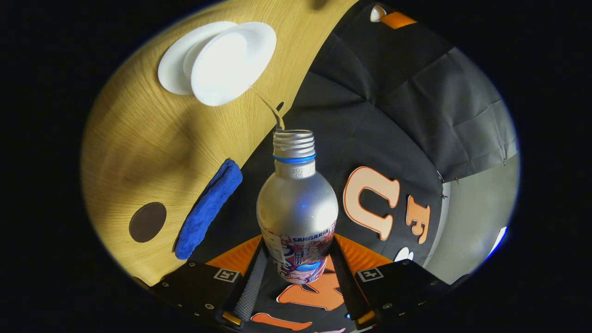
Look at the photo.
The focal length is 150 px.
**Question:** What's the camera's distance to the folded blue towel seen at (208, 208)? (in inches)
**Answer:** 10.8 inches

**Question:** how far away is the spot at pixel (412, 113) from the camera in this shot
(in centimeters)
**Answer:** 48.3 centimeters

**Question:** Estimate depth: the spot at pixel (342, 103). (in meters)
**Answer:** 0.502 meters

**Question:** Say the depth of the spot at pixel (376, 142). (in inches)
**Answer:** 21.0 inches

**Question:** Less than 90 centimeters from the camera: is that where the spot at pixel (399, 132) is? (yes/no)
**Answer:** yes

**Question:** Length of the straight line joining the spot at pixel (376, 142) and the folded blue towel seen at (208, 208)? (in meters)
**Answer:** 0.617 meters

